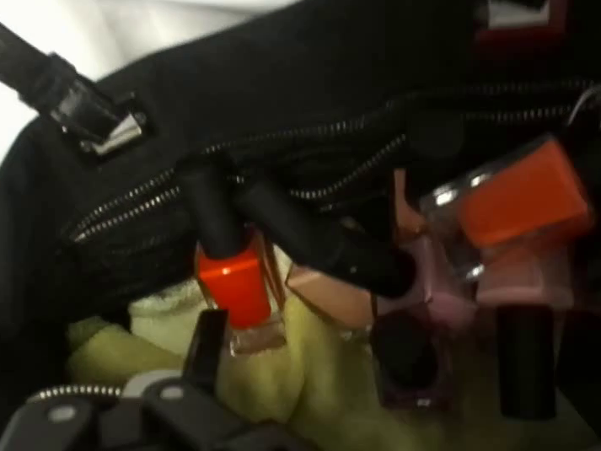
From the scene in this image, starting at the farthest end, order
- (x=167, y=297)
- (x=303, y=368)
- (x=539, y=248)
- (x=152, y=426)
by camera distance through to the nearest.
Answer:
(x=167, y=297), (x=303, y=368), (x=539, y=248), (x=152, y=426)

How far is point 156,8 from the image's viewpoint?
0.242m

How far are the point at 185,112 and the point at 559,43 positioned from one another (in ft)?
0.369

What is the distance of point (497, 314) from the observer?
197 millimetres

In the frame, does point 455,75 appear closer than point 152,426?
No

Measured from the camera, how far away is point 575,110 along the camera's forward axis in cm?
19.2

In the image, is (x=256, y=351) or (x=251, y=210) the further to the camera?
(x=256, y=351)

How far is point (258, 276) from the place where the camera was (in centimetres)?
22.0

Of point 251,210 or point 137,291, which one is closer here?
point 251,210

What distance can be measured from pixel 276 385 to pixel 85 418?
130 mm

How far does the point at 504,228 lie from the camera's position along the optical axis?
0.610ft

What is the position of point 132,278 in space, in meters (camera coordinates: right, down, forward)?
(-0.065, 0.021, 0.237)

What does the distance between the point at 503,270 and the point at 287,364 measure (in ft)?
0.277

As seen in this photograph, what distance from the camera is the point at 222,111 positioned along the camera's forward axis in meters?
0.198

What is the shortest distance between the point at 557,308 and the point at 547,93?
6.6cm

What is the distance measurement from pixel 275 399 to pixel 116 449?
125 mm

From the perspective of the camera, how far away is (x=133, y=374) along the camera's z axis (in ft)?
0.800

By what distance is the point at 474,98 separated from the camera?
0.200m

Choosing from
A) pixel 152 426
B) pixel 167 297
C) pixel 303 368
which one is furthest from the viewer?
pixel 167 297

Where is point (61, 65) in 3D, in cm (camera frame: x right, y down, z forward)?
(-6.8, -4.5, 17.5)

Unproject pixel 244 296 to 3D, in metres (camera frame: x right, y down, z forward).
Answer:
(-0.021, 0.026, 0.224)

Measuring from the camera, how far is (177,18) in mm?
243

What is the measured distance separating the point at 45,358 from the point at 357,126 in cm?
13.7
